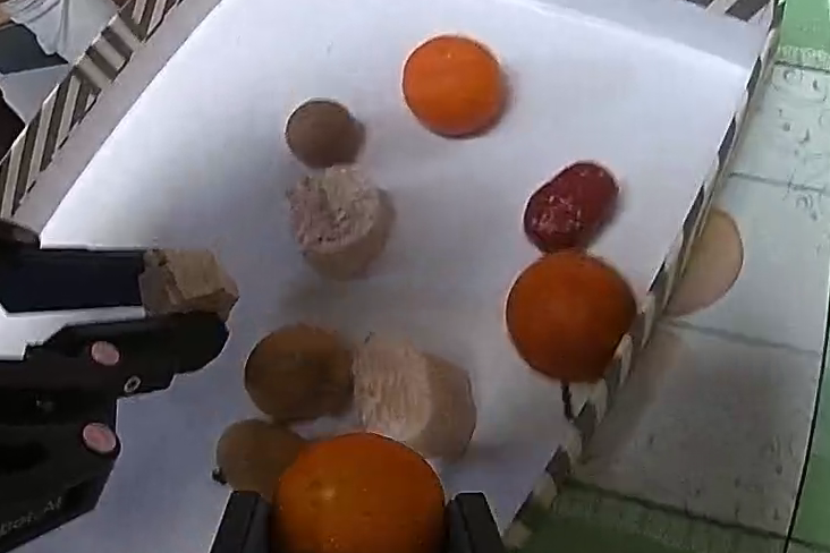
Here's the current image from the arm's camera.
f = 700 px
Depth comparison of the orange fruit located at [362, 505] and the tray: the farther is the tray.
The distance from the camera to the red date located at [575, 204] is 7 inches.
In camera coordinates, the brown fruit located at [298, 373] has a depth of 7 inches.
The true width of the brown fruit located at [298, 373] is 1 inch.
